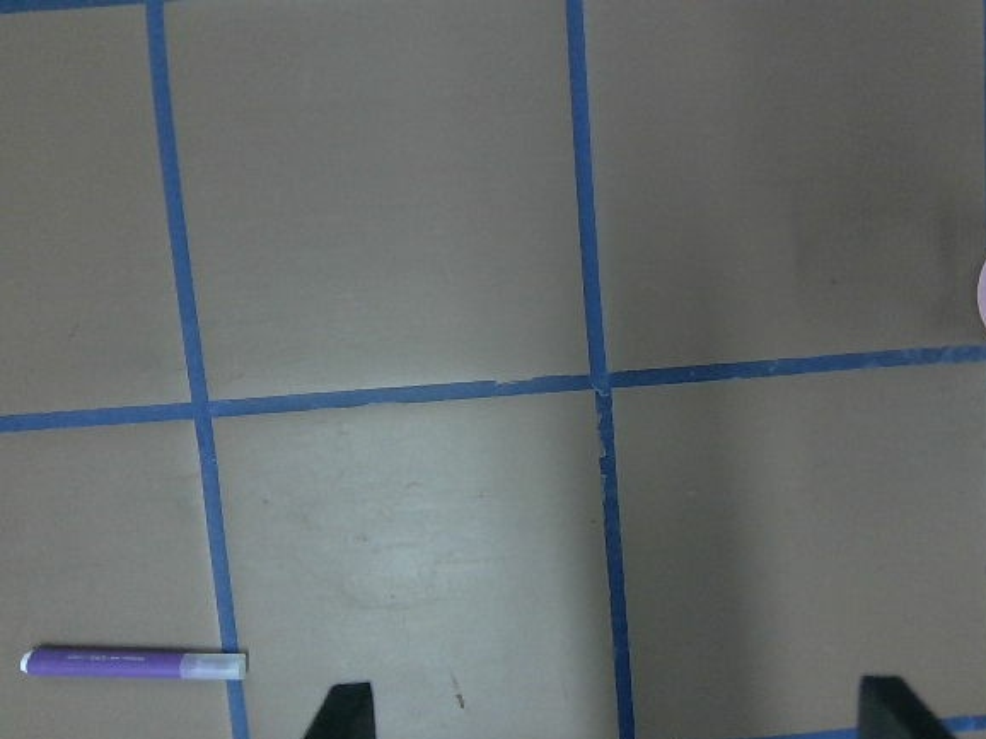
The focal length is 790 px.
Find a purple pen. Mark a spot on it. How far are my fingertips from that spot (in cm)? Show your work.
Where the fingertips would meet: at (612, 696), depth ≈ 16.0 cm
Purple pen: at (43, 661), depth ≈ 48.4 cm
Forward = object depth - fingertip depth = 48.4 - 16.0 = 32.4 cm
Right of the fingertips ≈ -32.4 cm
Down from the fingertips ≈ 9.5 cm
Distance = √(forward² + right² + down²) = √(32.4² + (-32.4)² + 9.5²) = 46.8 cm
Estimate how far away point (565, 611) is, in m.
0.493
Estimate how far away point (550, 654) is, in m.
0.496
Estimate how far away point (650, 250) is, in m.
0.472
